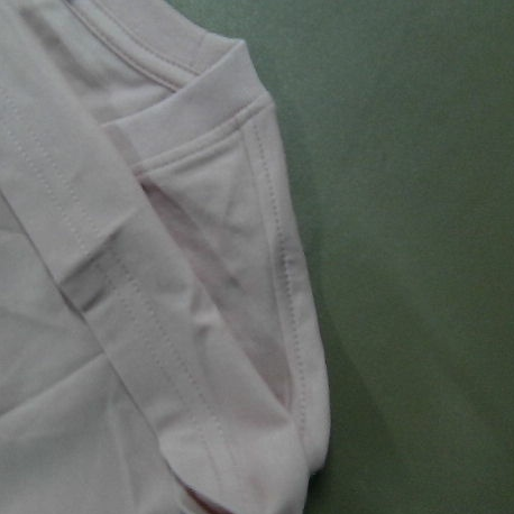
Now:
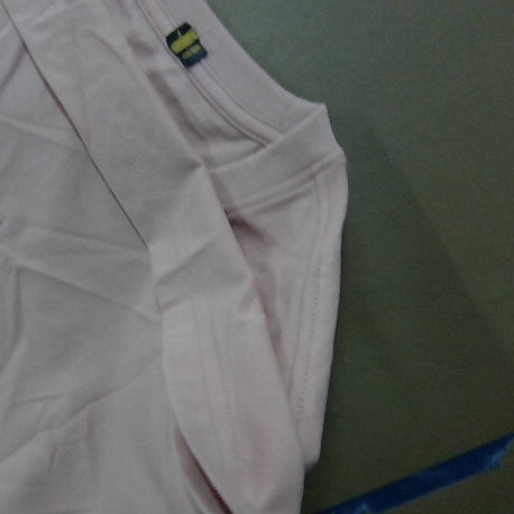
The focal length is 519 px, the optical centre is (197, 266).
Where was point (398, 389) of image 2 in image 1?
out of view
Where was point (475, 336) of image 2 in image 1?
out of view
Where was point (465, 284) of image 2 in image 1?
out of view
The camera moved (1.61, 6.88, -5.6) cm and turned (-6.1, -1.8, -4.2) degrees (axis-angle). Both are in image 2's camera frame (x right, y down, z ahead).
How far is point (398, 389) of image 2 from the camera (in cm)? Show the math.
Match in image 1: out of view, so can't triangulate
Depth ≈ 21.5 cm
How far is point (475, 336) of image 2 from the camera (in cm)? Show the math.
Match in image 1: out of view, so can't triangulate
Depth ≈ 21.2 cm
